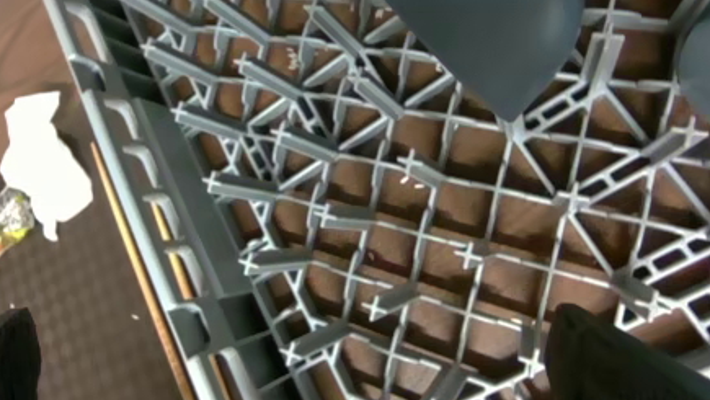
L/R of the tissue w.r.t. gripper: left
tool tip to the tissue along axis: 35.7 centimetres
